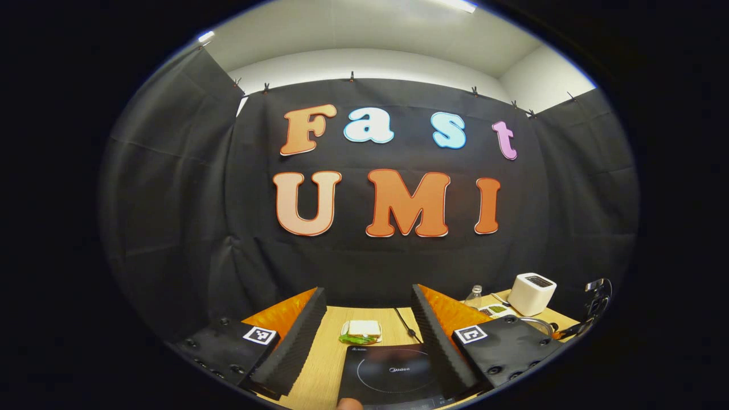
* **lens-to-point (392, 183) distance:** 73.2 cm.
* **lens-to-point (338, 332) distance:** 46.5 cm.
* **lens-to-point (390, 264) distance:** 72.8 cm.
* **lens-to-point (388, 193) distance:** 73.0 cm.
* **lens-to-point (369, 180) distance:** 74.0 cm.
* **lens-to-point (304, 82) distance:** 86.2 cm.
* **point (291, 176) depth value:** 74.9 cm.
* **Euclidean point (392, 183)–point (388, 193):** 5.2 cm.
